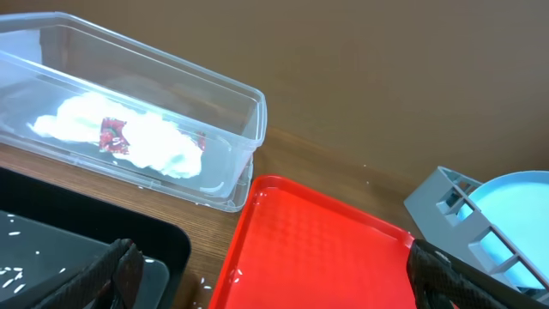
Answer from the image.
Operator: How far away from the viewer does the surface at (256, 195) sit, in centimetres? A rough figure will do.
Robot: approximately 40 cm
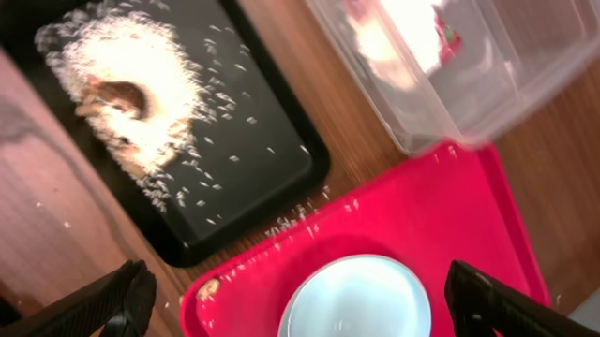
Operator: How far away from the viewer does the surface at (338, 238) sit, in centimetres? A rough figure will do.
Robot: approximately 35 cm
